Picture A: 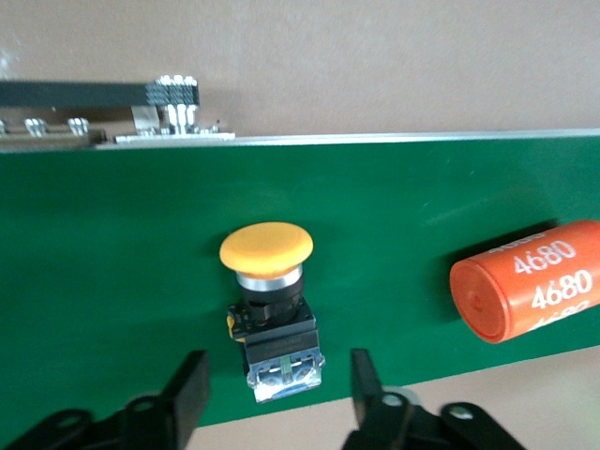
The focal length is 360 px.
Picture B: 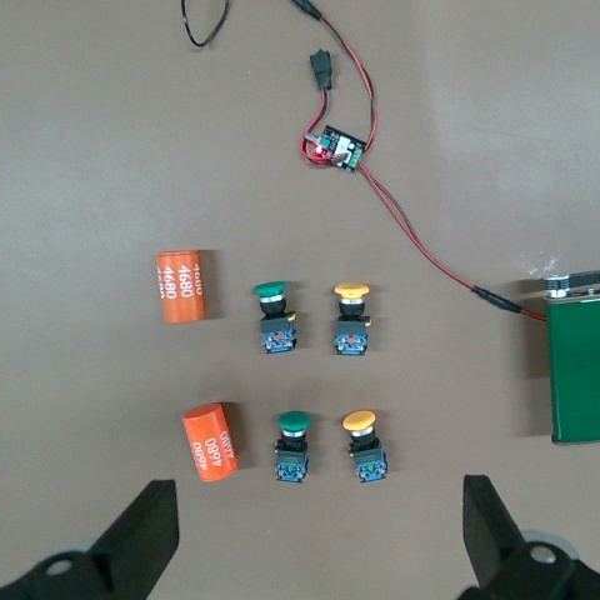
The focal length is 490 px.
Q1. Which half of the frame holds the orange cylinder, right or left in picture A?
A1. right

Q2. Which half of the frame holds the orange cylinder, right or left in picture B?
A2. left

